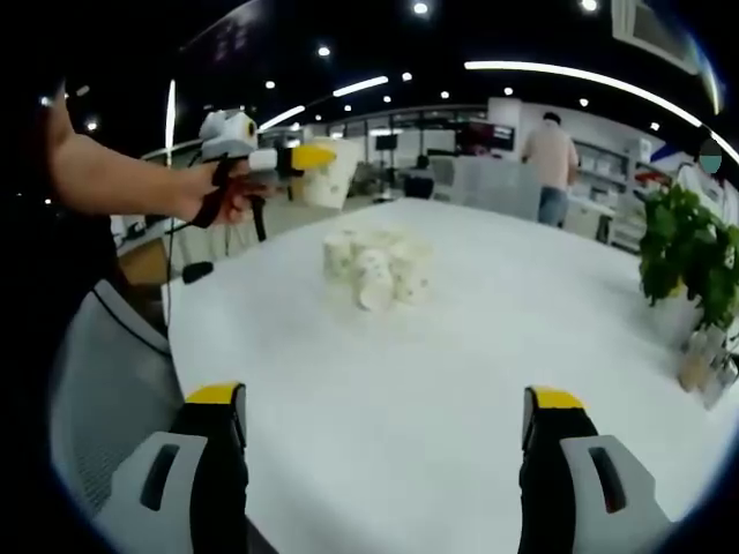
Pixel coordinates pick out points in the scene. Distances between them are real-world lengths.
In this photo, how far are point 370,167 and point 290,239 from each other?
210.44 inches

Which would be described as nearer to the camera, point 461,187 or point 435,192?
point 461,187

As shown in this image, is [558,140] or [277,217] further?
[277,217]

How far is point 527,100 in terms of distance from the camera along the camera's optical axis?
320.7cm

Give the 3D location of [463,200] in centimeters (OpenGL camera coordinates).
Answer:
(41.1, 39.5, -111.8)

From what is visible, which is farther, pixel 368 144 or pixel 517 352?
pixel 368 144

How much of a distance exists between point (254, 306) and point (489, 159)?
1136 millimetres

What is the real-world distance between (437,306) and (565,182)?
2.175m

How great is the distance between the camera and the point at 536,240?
69.0 cm

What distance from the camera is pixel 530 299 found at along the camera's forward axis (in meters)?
0.396

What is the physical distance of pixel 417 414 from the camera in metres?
0.221

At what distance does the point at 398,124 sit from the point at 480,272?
5897 mm

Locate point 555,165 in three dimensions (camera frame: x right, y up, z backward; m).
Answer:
(1.543, 1.009, -1.568)

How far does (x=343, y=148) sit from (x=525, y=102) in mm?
5381

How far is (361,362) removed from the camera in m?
0.288

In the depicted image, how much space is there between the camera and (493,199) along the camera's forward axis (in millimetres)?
1010

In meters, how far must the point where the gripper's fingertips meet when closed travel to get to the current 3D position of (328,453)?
0.133

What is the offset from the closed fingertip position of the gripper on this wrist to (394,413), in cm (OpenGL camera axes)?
(0.3, -8.1, -9.6)

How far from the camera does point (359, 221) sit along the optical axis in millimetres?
871

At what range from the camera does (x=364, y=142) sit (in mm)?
5385

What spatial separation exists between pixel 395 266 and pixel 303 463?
0.972 feet

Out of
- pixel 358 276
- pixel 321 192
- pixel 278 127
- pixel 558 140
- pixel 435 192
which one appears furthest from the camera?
pixel 278 127

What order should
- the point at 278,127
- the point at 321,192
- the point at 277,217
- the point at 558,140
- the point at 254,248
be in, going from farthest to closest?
the point at 278,127 > the point at 277,217 > the point at 558,140 > the point at 254,248 > the point at 321,192

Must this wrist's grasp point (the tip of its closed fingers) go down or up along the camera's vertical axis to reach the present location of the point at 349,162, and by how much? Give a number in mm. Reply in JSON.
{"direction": "up", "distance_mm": 197}

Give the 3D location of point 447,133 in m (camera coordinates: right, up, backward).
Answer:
(1.550, 3.409, -4.794)

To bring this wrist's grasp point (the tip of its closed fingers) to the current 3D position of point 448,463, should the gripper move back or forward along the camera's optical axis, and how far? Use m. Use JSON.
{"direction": "forward", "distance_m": 0.041}

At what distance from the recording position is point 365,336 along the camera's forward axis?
332 millimetres
